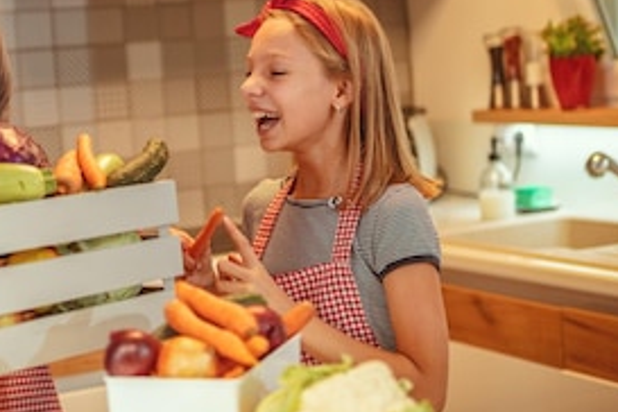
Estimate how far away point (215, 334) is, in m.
1.246
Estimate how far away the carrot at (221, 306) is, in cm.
127.9
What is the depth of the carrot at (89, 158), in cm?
146.8
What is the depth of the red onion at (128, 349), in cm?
120.2
